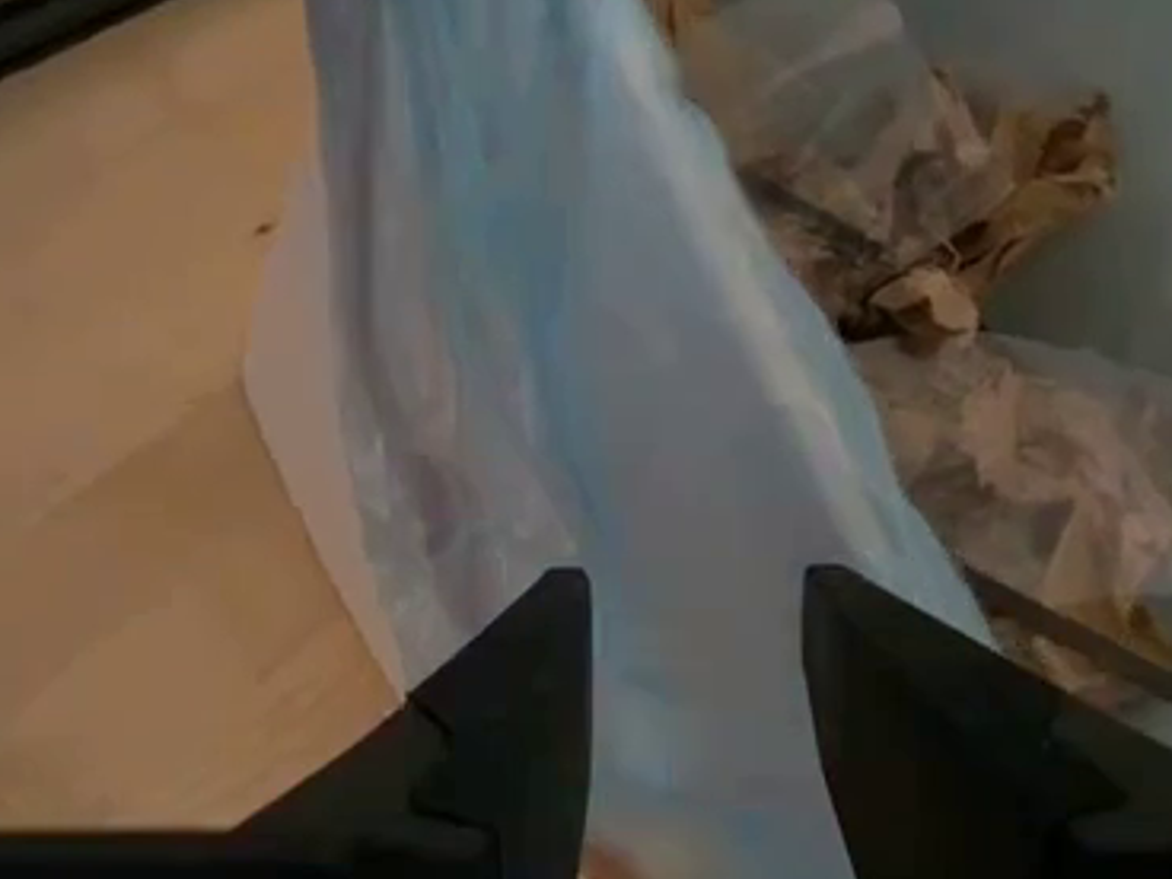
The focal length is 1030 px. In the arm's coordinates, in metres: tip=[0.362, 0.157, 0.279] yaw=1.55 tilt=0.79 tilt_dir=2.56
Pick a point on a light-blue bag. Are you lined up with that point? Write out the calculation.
Light-blue bag: pixel (603, 406)
Where the gripper would land if lowered straight down: (255, 701)
Gap right in the image ≈ -0.006 m, after correcting for the viewing angle (in raw pixels, the point is right of the landing spot)
Gap up in the image ≈ 0.026 m
Image right, in the arm's axes = (cos(yaw), sin(yaw)) = (cos(1.55), sin(1.55)) = (0.021, 1.000)
Image up, in the arm's axes = (-sin(yaw), cos(yaw)) = (-1.000, 0.021)
Move = gap right × image right + gap up × image up = -0.006 × (0.021, 1.000) + 0.026 × (-1.000, 0.021) = (-0.026, -0.005) m
Goal = tip + move = (0.362, 0.157) + (-0.026, -0.005) = (0.336, 0.152) m
Length of the move = √((-0.026)² + (-0.005)²) = 0.026 m
Lined up (within 0.02 m)? 0.026 ≥ 0.02, so no
